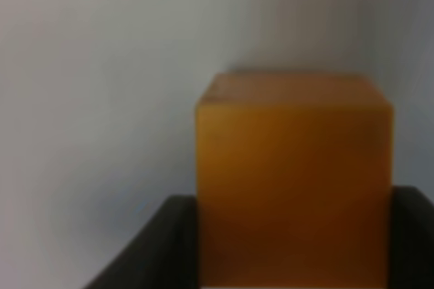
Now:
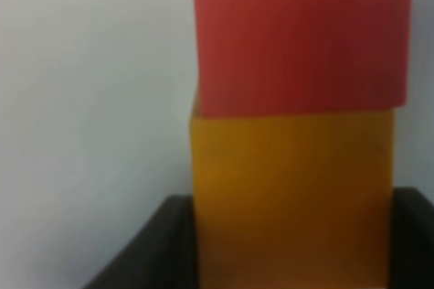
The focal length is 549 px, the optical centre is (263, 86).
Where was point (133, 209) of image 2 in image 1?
[157, 66]
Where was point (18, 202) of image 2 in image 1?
[49, 53]
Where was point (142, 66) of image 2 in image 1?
out of view
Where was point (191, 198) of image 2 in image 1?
on the gripper
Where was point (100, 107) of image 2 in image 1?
out of view
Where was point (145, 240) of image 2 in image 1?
on the gripper
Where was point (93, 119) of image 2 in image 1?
out of view
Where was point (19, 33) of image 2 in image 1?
out of view
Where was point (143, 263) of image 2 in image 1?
on the gripper
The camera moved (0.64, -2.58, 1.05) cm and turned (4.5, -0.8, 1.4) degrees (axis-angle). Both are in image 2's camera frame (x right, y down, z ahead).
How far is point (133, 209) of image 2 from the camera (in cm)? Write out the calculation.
In image 1: (157, 66)
Lens distortion: small
Without the rotation = (157, 66) rotated by (-4.5, 0.8, -1.4) degrees = (165, 112)
Disparity in y = 112 - 209 = -97 px
Pixels from centre = 112 - 86 = 26 px
Depth = (focal length * move down - pixels from centre * move ahead) / disparity = (549 * (-2.58) - 26 * 1.05) / (-97) = (-1416.42 - 27.3) / (-97) = -1443.72 / (-97) = 14.9 cm
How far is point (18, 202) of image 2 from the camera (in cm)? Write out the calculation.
In image 1: (49, 53)
Lens distortion: small
Without the rotation = (49, 53) rotated by (-4.5, 0.8, -1.4) degrees = (58, 101)
Disparity in y = 101 - 202 = -101 px
Pixels from centre = 101 - 86 = 15 px
Depth = (focal length * move down - pixels from centre * move ahead) / disparity = (549 * (-2.58) - 15 * 1.05) / (-101) = (-1416.42 - 15.75) / (-101) = -1432.17 / (-101) = 14.2 cm
